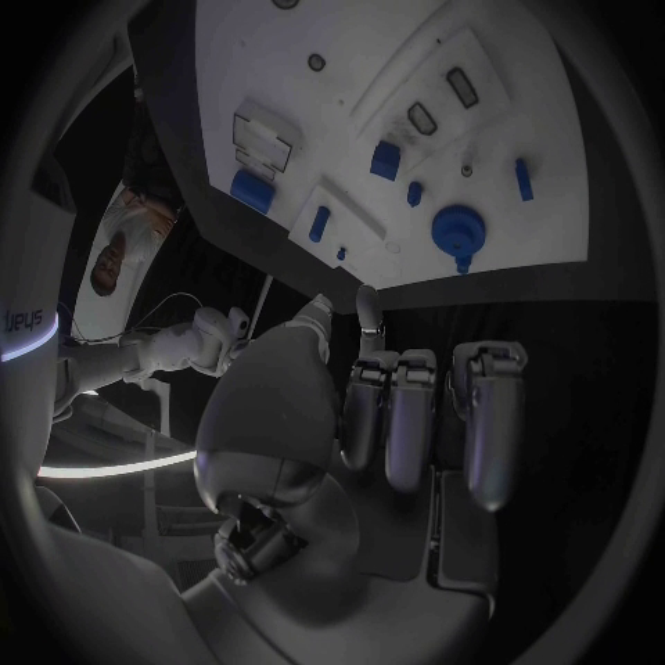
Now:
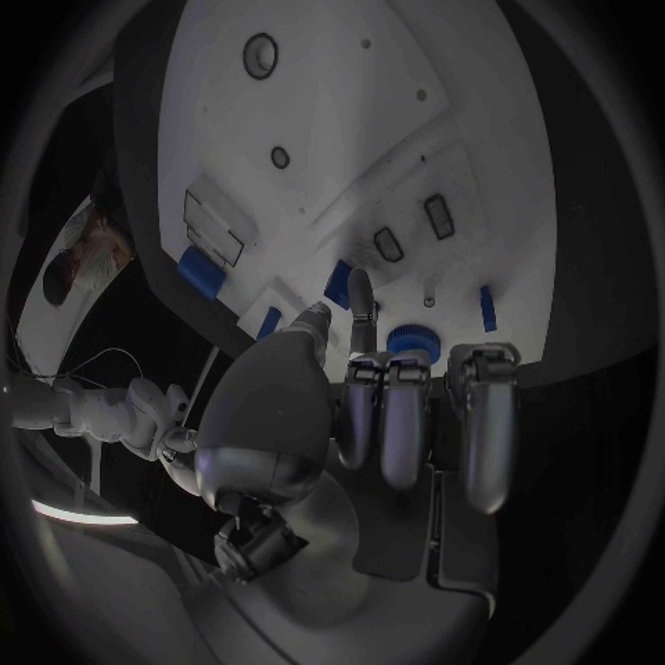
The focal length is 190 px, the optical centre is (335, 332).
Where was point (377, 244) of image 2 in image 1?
[411, 119]
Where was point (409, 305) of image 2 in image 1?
[449, 181]
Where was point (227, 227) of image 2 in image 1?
[275, 135]
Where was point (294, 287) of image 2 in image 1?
[340, 182]
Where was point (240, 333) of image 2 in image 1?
[291, 246]
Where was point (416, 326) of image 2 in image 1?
[458, 206]
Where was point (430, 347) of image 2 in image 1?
[474, 226]
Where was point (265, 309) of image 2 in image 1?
[314, 211]
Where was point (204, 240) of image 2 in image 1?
[253, 158]
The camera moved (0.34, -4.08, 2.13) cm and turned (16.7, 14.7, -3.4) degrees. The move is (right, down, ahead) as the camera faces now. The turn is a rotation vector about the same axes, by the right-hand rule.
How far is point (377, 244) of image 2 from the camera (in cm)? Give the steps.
In image 1: (411, 119)
Lens distortion: too large to triangulate
Depth ≈ 12.4 cm
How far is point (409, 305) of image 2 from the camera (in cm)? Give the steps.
In image 1: (449, 181)
Lens distortion: too large to triangulate
Depth ≈ 17.2 cm
